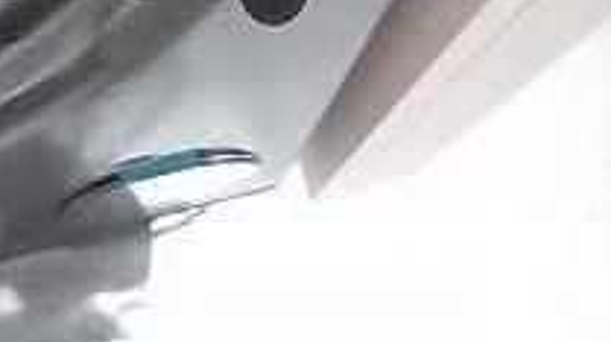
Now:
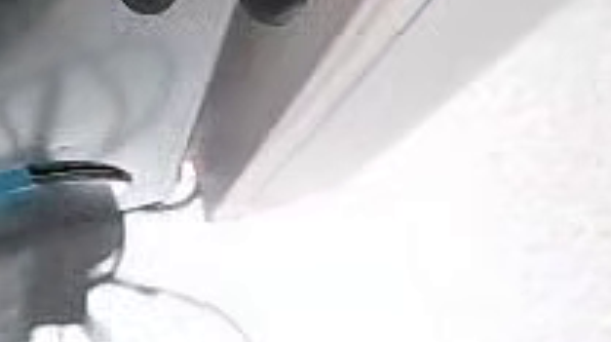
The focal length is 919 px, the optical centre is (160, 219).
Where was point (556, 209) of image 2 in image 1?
[610, 186]
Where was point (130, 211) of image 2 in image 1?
[244, 193]
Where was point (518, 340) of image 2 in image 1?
[578, 298]
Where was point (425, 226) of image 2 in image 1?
[495, 202]
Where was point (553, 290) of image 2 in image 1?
[608, 256]
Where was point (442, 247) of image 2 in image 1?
[511, 220]
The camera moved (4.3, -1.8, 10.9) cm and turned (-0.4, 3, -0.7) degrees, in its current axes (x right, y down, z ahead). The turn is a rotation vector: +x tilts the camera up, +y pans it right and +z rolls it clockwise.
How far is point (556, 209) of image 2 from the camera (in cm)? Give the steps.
In image 1: (610, 186)
Lens distortion: small
With the camera's turn undone = (610, 186) rotated by (0.4, -3, 0.7) degrees = (552, 186)
Disparity in y = 186 - 209 = -23 px
Pixels from centre = 186 - 219 = -33 px
Depth = (focal length × move down - pixels from centre × move ahead) / disparity = (919 × (-1.8) - (-33) × 10.9) / (-23) = (-1654.2 - (-359.7)) / (-23) = -1294.5 / (-23) = 56.3 cm
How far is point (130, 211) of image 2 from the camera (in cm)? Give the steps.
In image 1: (244, 193)
Lens distortion: small
With the camera's turn undone = (244, 193) rotated by (0.4, -3, 0.7) degrees = (196, 187)
Disparity in x = 196 - 130 = 66 px
Pixels from centre = 196 - 160 = 36 px
Depth = (focal length × move right - pixels from centre × move ahead) / disparity = (919 × 4.3 - 36 × 10.9) / 66 = (3951.7 - 392.4) / 66 = 3559.3 / 66 = 53.9 cm
